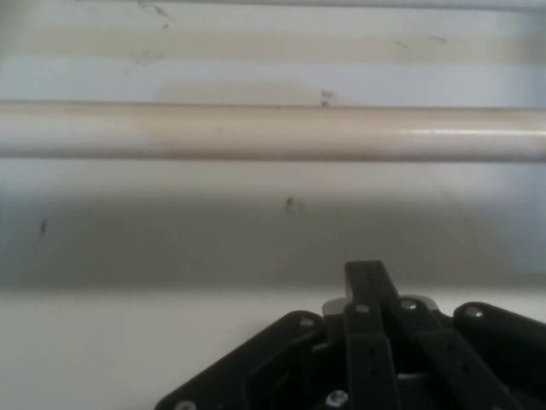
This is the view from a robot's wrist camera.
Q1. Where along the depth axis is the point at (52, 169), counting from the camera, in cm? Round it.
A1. The camera is 28 centimeters from the point at (52, 169).

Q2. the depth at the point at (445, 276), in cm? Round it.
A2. 27 centimeters.

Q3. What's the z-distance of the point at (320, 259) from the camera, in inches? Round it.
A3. I'd estimate 11 inches.

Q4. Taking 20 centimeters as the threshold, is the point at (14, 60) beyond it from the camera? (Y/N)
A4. Y.

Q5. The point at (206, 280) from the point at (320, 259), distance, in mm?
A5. My estimate is 60 millimeters.

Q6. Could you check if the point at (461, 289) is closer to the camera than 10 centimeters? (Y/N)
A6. N.

